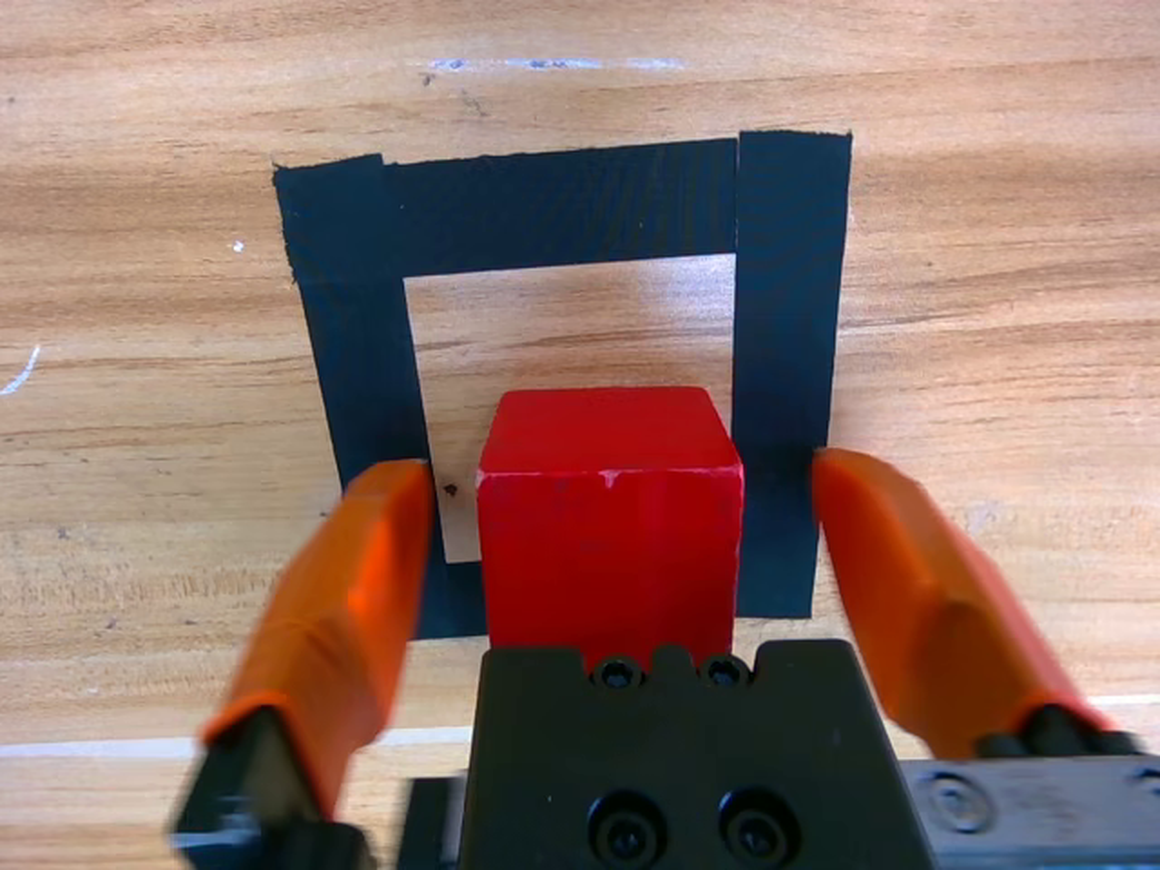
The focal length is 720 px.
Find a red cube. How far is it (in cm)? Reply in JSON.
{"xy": [609, 519], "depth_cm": 10.9}
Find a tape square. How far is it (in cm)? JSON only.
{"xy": [564, 202], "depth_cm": 12.9}
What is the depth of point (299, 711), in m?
0.086
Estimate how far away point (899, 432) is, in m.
0.146
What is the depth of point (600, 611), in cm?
11.5
